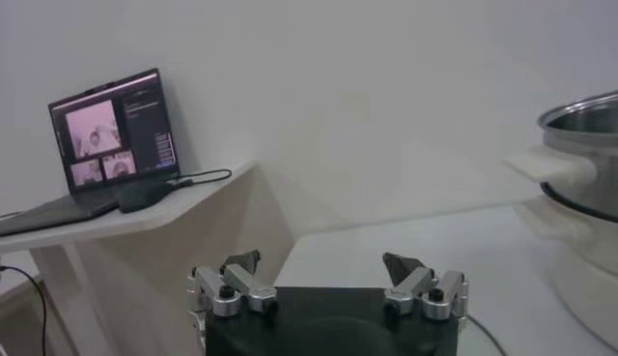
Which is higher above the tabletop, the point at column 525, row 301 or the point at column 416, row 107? The point at column 416, row 107.
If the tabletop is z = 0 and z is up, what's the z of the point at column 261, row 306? Around 241 millimeters.
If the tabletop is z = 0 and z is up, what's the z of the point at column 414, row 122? Around 199 millimeters.
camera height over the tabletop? Around 316 millimeters.
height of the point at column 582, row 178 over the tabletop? Around 186 millimeters.
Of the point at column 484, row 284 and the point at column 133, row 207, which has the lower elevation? The point at column 484, row 284.
